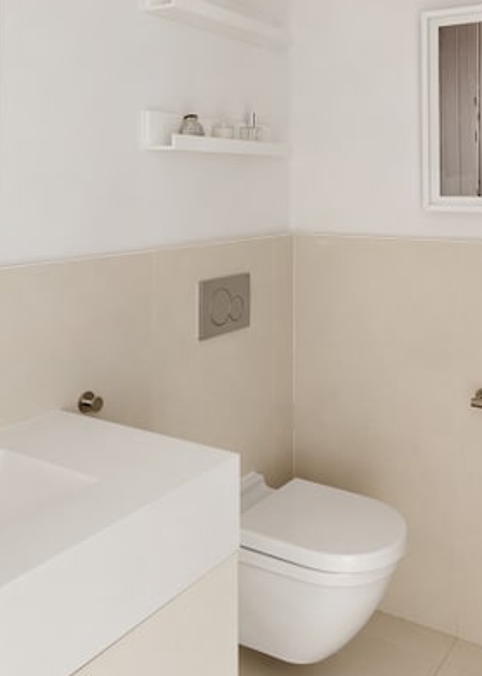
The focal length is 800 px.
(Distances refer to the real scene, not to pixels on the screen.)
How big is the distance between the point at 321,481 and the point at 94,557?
1566 mm

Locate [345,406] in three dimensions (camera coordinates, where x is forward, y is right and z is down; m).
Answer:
(2.48, 0.32, 0.20)

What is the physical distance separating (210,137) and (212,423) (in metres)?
0.76

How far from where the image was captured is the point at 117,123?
178cm

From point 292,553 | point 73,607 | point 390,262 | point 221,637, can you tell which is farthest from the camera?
point 390,262

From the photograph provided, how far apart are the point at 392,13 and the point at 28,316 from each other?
139 cm

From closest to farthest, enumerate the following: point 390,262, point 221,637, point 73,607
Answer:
point 73,607 < point 221,637 < point 390,262

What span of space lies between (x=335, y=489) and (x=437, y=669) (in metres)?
0.53

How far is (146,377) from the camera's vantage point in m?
1.92

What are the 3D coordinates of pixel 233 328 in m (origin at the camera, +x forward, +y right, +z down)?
(2.22, -0.02, -0.03)

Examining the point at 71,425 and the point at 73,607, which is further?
the point at 71,425

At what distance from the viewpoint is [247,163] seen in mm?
2264

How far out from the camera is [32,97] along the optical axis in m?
1.57

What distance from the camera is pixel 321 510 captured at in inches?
83.4

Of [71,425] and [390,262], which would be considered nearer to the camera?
[71,425]

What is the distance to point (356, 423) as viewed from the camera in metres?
2.46

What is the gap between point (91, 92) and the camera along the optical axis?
5.57ft

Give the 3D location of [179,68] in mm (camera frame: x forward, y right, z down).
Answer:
(1953, -156, -686)

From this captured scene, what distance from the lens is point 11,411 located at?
5.22 ft

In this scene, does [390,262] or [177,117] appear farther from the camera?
[390,262]

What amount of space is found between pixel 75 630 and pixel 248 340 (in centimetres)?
133

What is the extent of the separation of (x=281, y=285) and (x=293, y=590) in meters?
0.92

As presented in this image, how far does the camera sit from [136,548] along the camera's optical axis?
1141 millimetres
